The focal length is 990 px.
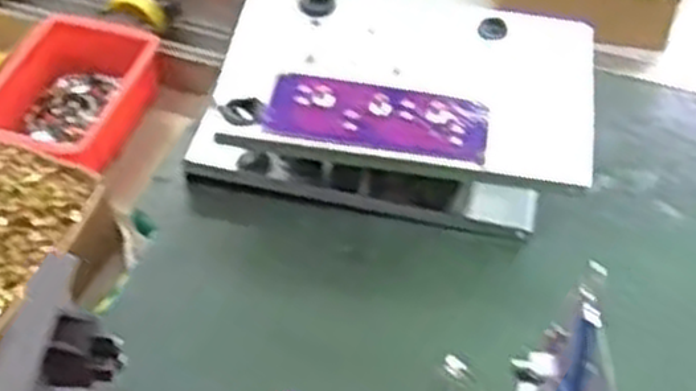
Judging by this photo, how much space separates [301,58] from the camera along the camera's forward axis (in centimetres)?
65.0

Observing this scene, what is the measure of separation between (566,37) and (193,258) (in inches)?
11.36

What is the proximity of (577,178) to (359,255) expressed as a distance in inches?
5.57

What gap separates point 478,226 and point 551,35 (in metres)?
0.145

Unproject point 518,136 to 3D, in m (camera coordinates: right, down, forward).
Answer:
(0.105, -0.036, 0.606)

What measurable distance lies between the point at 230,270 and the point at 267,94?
11.4 centimetres

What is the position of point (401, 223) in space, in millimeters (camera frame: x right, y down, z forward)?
(34, 18, 625)

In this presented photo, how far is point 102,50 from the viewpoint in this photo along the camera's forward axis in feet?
2.815

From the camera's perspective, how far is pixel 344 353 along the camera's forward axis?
0.596 metres

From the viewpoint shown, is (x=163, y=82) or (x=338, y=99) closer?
(x=338, y=99)

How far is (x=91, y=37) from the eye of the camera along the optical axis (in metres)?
0.858

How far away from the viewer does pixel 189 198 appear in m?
0.655

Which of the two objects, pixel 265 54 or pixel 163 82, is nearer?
pixel 265 54

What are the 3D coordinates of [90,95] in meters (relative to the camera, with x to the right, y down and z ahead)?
(-0.210, -0.081, 0.834)

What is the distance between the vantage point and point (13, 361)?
387 mm

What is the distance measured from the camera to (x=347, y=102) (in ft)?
2.034

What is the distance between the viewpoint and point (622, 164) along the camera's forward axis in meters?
0.681

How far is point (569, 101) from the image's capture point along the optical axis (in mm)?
627

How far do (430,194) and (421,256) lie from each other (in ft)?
0.135

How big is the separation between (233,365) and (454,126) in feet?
0.647

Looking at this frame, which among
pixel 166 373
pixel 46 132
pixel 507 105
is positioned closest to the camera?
pixel 166 373

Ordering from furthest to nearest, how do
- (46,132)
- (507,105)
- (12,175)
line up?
1. (46,132)
2. (12,175)
3. (507,105)

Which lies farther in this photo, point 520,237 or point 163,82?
point 163,82
